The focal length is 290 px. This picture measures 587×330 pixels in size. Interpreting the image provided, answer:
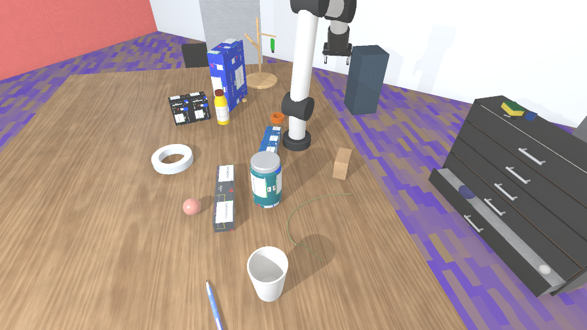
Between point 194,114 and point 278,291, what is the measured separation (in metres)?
0.72

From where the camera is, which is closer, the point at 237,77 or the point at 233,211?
the point at 233,211

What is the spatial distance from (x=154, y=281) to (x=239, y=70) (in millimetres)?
800

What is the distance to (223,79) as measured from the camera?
102.3cm

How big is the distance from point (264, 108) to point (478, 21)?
2191 millimetres

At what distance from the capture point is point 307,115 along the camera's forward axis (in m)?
0.86

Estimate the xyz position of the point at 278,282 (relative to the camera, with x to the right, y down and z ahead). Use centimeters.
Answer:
(-2.7, 20.8, 50.4)

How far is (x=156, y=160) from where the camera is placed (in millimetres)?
843

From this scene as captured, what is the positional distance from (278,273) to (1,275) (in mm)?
576

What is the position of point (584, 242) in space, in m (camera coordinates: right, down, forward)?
(1.156, 0.309, 1.135)

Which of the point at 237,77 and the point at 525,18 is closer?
the point at 237,77

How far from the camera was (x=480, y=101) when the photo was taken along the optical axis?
59.05 inches

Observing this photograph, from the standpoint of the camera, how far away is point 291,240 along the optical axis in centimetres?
66.9

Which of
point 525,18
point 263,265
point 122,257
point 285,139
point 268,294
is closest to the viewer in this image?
point 268,294

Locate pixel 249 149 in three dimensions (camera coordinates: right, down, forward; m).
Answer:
(-0.142, -0.050, 0.931)

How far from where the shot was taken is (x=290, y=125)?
89.4 centimetres

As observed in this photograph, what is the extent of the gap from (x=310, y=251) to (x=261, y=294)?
0.15 meters

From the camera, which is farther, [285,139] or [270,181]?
[285,139]

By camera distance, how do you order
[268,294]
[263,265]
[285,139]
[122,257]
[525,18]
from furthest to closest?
1. [525,18]
2. [285,139]
3. [122,257]
4. [263,265]
5. [268,294]

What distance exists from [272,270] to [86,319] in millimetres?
355

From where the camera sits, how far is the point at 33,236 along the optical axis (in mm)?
666

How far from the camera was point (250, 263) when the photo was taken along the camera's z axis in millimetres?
533

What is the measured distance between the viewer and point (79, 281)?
23.11 inches
